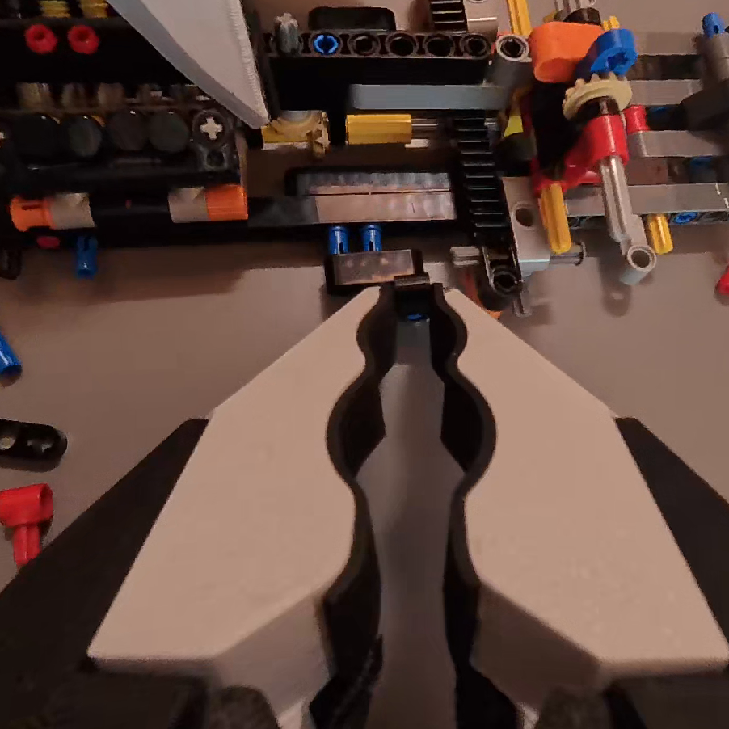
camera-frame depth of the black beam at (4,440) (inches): 5.8
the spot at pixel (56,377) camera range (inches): 6.0
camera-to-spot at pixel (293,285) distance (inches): 6.3
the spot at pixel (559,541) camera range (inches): 2.9
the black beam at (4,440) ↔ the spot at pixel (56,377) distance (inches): 0.7
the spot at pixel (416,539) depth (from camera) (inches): 5.8
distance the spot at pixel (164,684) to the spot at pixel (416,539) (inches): 3.5
